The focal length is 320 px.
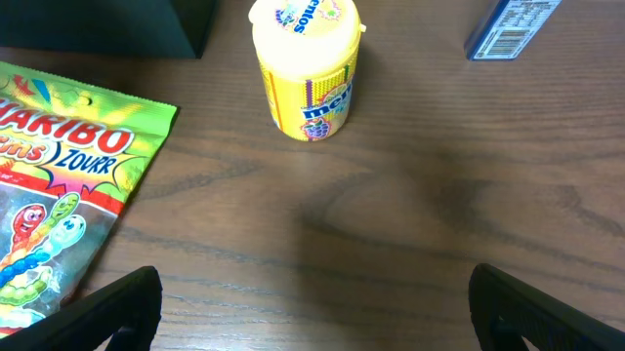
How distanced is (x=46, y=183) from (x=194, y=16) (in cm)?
15.9

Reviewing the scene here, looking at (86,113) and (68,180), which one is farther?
(86,113)

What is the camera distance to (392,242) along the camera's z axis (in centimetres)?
20.2

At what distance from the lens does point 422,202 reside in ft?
0.695

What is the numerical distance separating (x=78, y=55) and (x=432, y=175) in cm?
30.5

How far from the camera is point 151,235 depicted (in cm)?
20.8

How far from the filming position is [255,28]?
16.1 cm

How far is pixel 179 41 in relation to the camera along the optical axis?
23.7 centimetres

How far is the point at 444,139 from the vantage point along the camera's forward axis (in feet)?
0.750

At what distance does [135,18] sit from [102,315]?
219 mm

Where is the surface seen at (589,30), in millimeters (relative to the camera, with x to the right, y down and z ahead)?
(234, -120, 263)

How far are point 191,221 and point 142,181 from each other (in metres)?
0.049

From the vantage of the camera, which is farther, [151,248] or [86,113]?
[86,113]

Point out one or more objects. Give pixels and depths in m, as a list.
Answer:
- tub (305, 67): 0.156 m

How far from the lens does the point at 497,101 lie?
24.0 centimetres

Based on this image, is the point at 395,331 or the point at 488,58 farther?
the point at 488,58

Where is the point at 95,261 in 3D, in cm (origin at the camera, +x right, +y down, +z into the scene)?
(-13.9, 5.7, 20.3)

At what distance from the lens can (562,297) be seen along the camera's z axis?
0.187 meters
